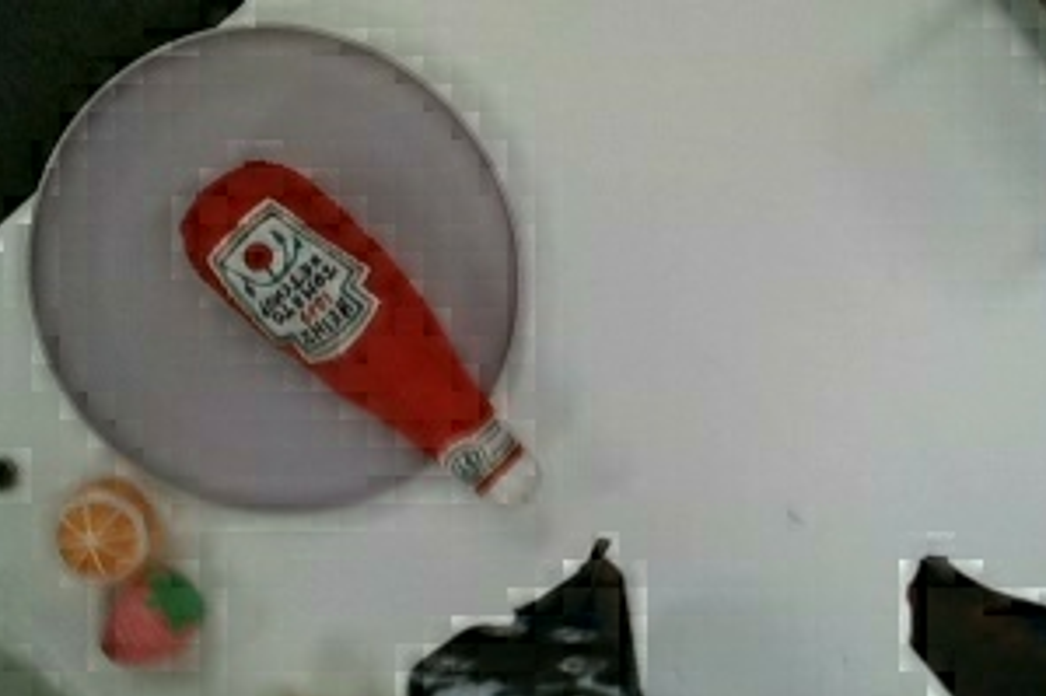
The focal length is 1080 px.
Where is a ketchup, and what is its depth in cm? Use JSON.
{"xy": [341, 330], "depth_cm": 50.0}
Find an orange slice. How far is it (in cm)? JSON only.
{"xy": [99, 529], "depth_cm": 53.1}
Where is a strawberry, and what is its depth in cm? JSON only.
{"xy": [148, 617], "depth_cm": 53.3}
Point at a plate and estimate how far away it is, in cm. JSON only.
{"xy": [124, 351], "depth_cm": 52.1}
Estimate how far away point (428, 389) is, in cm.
50.6
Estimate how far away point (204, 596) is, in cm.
54.2
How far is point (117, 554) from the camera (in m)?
0.531
